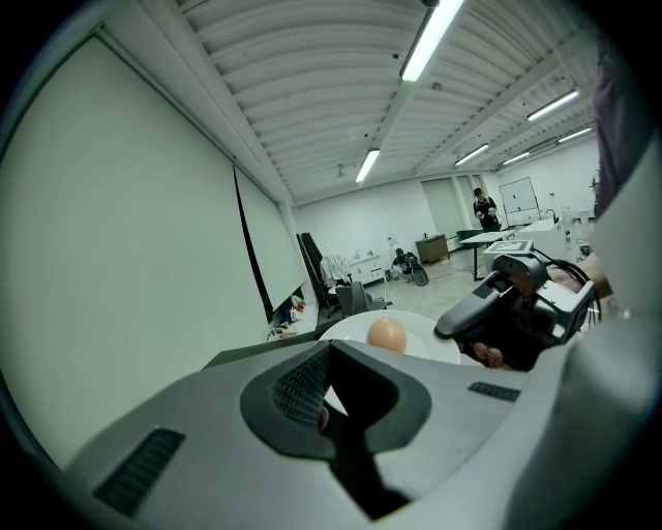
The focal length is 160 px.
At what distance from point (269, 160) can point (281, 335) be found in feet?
8.083

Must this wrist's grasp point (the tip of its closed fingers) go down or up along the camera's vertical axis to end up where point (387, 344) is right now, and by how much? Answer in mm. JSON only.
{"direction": "down", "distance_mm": 24}

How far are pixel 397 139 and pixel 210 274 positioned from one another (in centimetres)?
355.5

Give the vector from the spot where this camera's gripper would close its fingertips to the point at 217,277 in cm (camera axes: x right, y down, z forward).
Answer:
(-74.6, 3.2, 80.4)

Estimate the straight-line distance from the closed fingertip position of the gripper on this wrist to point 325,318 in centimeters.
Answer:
302.5

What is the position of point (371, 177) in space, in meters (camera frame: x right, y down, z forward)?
(1.198, -2.459, 3.987)

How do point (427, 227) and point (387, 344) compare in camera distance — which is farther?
point (427, 227)

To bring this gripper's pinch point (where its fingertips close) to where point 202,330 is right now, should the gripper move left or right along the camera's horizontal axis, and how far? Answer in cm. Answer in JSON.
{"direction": "left", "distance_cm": 65.9}

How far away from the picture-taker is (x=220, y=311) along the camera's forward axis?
849 millimetres

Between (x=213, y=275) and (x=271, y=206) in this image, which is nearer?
(x=213, y=275)

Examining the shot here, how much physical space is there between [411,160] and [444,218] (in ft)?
7.312

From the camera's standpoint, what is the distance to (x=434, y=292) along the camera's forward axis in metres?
2.515

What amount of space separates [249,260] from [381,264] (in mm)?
3626

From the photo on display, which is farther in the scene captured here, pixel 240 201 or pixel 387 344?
pixel 240 201

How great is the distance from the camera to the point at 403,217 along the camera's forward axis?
4.284 m

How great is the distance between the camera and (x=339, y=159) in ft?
9.057

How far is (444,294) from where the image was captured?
2299 mm

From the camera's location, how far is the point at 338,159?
2.755 metres

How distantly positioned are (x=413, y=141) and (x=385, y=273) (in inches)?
131.27

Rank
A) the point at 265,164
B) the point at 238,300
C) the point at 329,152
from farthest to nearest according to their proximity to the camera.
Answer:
the point at 329,152 → the point at 265,164 → the point at 238,300

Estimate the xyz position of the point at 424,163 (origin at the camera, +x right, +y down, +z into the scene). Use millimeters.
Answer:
(2632, -2819, 3487)

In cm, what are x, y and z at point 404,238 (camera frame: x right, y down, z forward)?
(223.2, -78.2, 432.3)

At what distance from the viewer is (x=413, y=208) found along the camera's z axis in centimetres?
427.6

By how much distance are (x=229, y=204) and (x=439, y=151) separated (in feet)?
14.905

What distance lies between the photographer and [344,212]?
4.222 meters

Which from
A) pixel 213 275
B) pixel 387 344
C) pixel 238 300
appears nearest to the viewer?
pixel 387 344

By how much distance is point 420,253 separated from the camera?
439.6 centimetres
